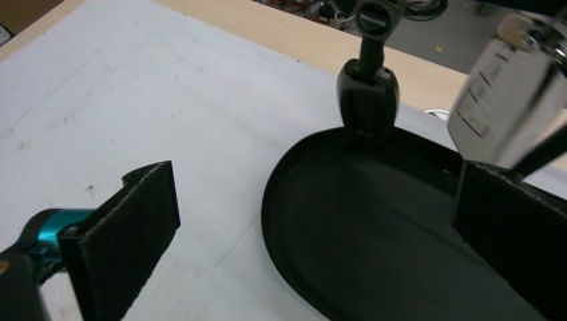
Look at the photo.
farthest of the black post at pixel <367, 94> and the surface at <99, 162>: surface at <99, 162>
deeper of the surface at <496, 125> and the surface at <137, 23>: surface at <137, 23>
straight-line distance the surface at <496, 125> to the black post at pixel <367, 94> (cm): 10.0
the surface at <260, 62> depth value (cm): 34.6
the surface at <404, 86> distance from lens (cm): 32.1
